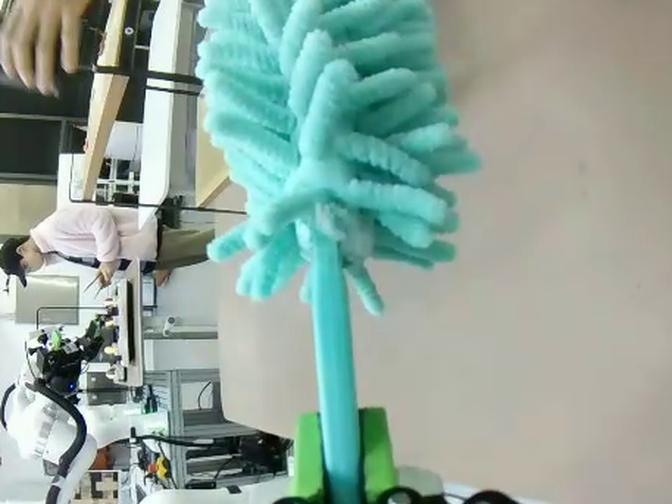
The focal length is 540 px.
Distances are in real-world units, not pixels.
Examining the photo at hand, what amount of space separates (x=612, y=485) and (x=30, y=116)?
521.0 cm

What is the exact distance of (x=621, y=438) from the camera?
1.283 feet

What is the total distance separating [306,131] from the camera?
13.4 cm

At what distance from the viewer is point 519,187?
53.7 centimetres

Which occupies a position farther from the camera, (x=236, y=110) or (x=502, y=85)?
(x=502, y=85)

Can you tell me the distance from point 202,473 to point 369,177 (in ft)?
8.17

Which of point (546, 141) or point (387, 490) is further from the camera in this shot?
point (546, 141)

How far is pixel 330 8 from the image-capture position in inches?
5.61

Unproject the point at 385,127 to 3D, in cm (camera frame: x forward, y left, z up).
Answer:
(14.5, -1.4, 3.4)

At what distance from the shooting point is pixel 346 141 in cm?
13.5

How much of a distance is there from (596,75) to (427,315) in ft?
1.21

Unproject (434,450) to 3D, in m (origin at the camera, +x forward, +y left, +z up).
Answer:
(0.645, -0.127, -0.251)

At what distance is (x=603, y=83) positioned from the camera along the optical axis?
1.411ft

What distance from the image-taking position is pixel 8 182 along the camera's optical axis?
4248 mm

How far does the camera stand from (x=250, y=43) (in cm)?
14.8

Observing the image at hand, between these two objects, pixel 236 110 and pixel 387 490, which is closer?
pixel 387 490

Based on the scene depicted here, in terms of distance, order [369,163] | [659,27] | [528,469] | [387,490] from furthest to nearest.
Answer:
[528,469], [659,27], [369,163], [387,490]

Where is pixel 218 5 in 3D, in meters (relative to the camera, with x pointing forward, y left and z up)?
(0.154, 0.036, 0.078)

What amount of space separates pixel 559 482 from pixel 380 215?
432 millimetres

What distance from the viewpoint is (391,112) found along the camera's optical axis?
144mm

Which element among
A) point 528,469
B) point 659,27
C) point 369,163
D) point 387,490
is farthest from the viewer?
point 528,469

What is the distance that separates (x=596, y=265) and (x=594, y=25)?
224 millimetres

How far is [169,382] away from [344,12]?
7.904 ft
